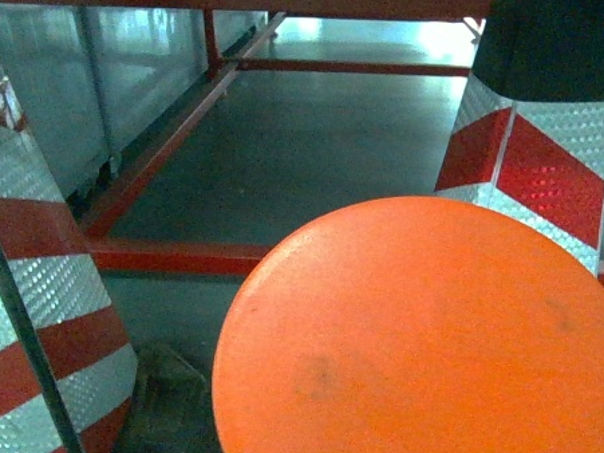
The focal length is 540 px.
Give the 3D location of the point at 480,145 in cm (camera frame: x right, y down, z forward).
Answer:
(16.0, -7.3, 47.8)

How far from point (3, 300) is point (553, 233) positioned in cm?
49.0

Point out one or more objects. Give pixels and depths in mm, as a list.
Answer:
- orange disc (435,379): 59 mm

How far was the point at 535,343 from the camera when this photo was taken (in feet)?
0.196

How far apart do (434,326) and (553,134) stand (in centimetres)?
44.7

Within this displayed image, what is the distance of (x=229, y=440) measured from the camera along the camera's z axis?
0.197ft

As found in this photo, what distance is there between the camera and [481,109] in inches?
18.94

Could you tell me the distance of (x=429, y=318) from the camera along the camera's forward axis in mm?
60

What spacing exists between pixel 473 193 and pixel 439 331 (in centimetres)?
45.1

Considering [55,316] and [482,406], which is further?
[55,316]

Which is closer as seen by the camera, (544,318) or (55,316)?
(544,318)

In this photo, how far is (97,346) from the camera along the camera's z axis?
62.4 centimetres

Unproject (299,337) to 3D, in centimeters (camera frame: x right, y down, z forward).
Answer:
(0.0, 1.3, 6.2)

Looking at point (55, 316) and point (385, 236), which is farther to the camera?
point (55, 316)

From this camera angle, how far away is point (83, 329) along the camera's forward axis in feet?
1.974

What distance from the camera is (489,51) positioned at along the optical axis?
47.3 cm

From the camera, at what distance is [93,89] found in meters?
1.304

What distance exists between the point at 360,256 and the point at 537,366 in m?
0.024
